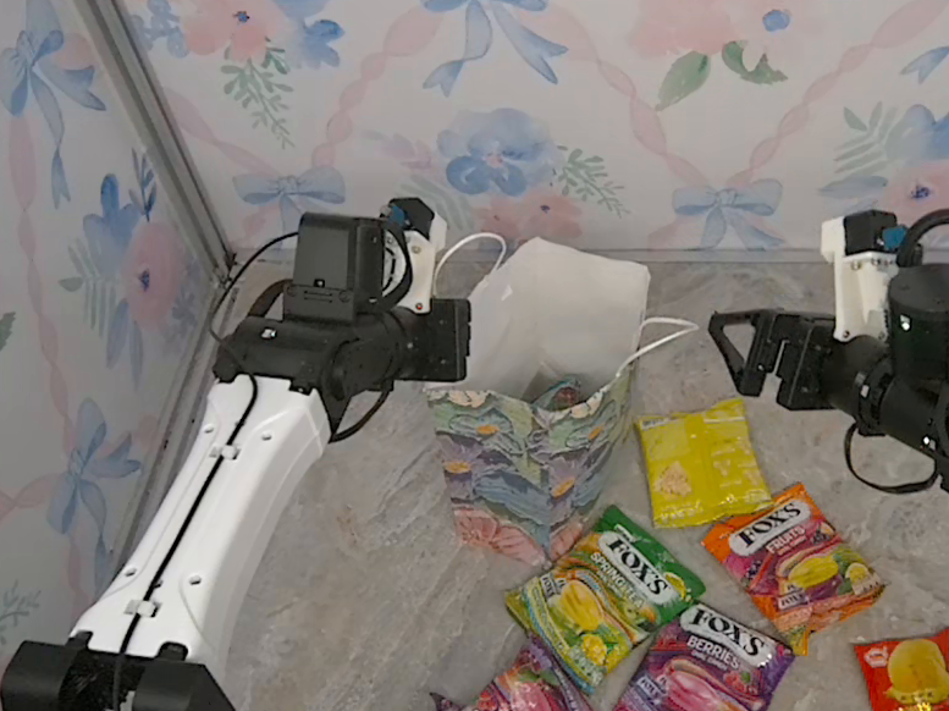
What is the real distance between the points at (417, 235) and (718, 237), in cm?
61.6
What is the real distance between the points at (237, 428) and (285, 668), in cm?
45.6
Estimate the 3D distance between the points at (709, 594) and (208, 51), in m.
0.811
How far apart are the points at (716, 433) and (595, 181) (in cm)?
37.8
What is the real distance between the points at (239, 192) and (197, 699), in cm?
90.6
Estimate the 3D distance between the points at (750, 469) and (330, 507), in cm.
46.0
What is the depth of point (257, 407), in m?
0.535
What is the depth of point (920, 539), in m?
0.973
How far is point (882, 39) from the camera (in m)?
1.027
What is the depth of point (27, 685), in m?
0.415
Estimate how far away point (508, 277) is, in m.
0.882
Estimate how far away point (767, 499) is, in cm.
98.5
